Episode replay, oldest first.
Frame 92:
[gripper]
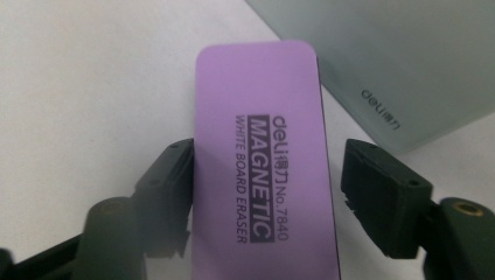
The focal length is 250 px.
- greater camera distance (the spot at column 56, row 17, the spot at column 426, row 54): the spot at column 56, row 17
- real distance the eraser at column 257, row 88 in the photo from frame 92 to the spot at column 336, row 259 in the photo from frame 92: 0.062 m
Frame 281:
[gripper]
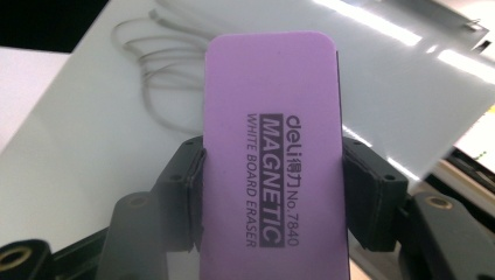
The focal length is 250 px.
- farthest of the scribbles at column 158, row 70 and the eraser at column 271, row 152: the scribbles
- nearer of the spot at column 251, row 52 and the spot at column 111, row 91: the spot at column 251, row 52
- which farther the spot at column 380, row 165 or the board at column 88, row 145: the board at column 88, row 145
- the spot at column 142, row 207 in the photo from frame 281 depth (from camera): 0.066 m
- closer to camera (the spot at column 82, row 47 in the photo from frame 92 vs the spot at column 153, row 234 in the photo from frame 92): the spot at column 153, row 234 in the photo from frame 92
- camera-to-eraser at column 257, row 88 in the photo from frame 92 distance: 0.084 m
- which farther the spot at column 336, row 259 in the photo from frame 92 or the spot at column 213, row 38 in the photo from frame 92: the spot at column 213, row 38 in the photo from frame 92
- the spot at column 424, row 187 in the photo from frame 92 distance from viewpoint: 0.064 m
